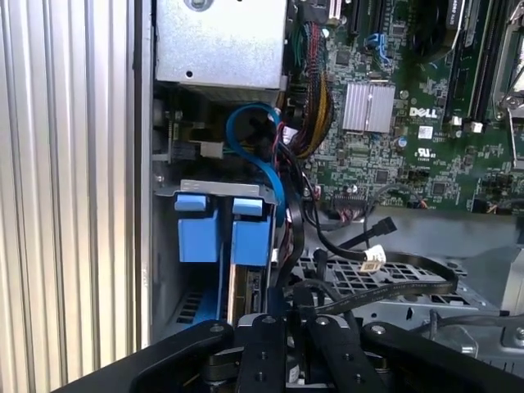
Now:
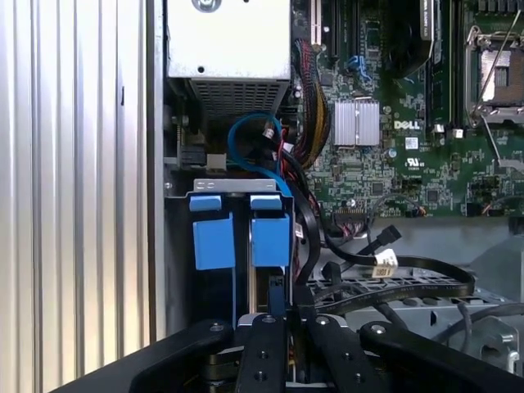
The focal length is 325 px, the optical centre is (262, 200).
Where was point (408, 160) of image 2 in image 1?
[419, 150]
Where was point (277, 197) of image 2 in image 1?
[259, 203]
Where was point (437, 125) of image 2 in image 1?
[455, 117]
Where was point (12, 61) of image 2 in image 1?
[25, 18]
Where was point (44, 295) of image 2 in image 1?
[63, 246]
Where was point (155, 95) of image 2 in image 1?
[143, 100]
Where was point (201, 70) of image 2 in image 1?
[190, 74]
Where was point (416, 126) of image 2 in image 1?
[433, 114]
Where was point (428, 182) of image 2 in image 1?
[437, 174]
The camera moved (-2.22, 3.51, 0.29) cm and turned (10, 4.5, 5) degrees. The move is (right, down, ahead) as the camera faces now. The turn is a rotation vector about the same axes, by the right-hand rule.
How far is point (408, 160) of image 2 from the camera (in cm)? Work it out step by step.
Match in image 1: (419, 150)
Lens distortion: small
Corrected for the turn = (419, 150) rotated by (-10, -4.5, -5) degrees = (384, 196)
Shift in y = 196 - 160 = 36 px
Pixels from centre = 196 - 200 = -4 px
Depth = (focal length * move down - pixels from centre * move ahead) / shift = (325 * 3.51 - (-4) * 0.29) / 36 = (1140.75 - (-1.16)) / 36 = 1141.91 / 36 = 31.7 cm
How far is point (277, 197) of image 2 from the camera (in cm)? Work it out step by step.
Match in image 1: (259, 203)
Lens distortion: small
Corrected for the turn = (259, 203) rotated by (-10, -4.5, -5) degrees = (236, 262)
Shift in y = 262 - 197 = 65 px
Pixels from centre = 262 - 200 = 62 px
Depth = (focal length * move down - pixels from centre * move ahead) / shift = (325 * 3.51 - 62 * 0.29) / 65 = (1140.75 - 17.98) / 65 = 1122.77 / 65 = 17.3 cm
